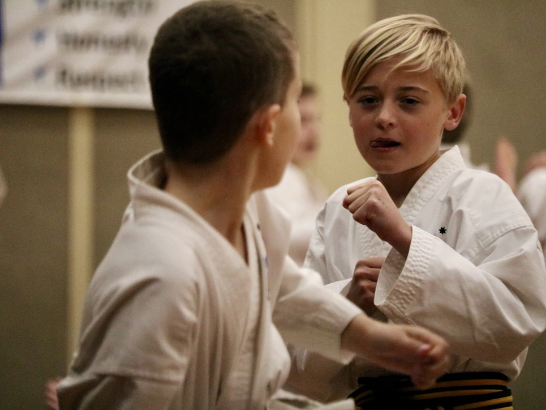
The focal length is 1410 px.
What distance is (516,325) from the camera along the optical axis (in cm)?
293

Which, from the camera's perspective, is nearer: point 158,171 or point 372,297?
point 158,171

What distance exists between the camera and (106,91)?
28.0 ft

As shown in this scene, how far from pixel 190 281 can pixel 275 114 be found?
15.3 inches

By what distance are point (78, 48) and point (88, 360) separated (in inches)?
248

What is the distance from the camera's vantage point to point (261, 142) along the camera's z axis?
250cm

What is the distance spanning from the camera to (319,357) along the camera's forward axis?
326 centimetres

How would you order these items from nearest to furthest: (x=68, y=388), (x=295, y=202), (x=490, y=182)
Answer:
(x=68, y=388)
(x=490, y=182)
(x=295, y=202)

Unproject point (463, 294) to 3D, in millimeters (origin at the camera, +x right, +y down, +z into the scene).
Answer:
(397, 186, 2931)

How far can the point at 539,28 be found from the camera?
9475 mm

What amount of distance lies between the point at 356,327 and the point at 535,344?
21.8 feet

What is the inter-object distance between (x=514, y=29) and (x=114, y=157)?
287 centimetres

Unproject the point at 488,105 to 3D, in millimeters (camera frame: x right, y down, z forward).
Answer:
(1484, -685, 9695)

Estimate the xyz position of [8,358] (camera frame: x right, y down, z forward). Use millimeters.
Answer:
(-1561, 903, 8298)

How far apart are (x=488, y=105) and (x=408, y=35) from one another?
6497 mm

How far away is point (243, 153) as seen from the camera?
249cm

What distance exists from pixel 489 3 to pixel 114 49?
2.60m

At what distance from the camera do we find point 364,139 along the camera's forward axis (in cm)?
334

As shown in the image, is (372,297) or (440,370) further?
(372,297)

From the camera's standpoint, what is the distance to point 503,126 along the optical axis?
971 cm

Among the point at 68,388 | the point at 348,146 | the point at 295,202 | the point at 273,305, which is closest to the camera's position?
the point at 68,388

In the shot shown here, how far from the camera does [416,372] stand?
250 cm

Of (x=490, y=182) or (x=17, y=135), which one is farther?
(x=17, y=135)
